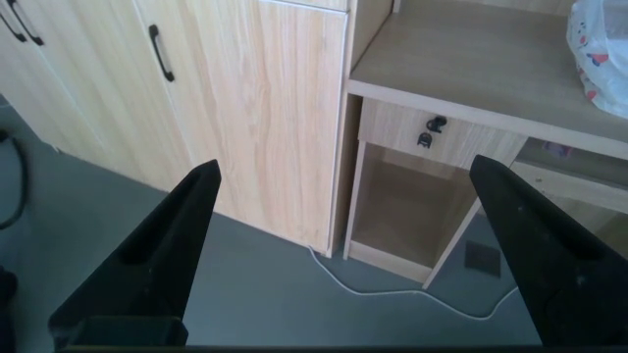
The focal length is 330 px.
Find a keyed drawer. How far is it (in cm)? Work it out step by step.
Position in the image: (393, 126)
Edges: (361, 119), (515, 157)
Apparent size = sqrt((515 - 361)**2 + (157 - 119)**2) = 159 px
Physical size ~ 27.5 cm
Distance = focal length * physical size / apparent size = 330 * 27.5 / 159 = 57.1 cm
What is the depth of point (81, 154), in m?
1.165
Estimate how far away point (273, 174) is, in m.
0.810
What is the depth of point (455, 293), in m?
0.983
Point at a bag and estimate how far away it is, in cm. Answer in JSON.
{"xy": [599, 18], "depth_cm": 48.3}
